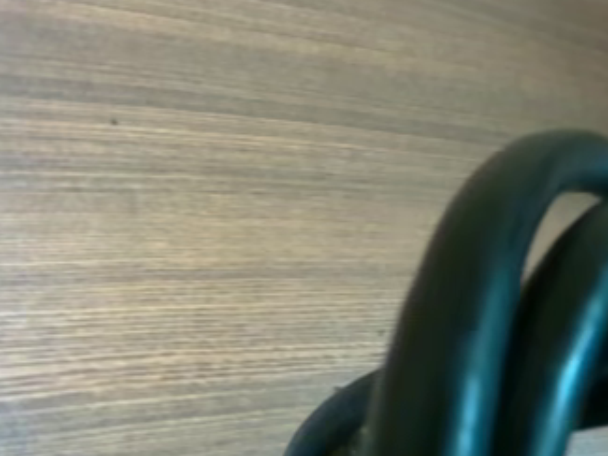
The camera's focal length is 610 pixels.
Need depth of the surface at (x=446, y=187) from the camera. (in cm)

approx. 39.2 centimetres

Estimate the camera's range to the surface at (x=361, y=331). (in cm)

approx. 33.1 centimetres

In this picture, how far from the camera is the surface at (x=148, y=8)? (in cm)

approx. 37.6 centimetres

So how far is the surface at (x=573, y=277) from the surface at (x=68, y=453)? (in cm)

approx. 26.0 centimetres

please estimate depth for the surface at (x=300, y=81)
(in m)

approx. 0.390 metres

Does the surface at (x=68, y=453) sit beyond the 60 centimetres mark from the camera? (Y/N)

N

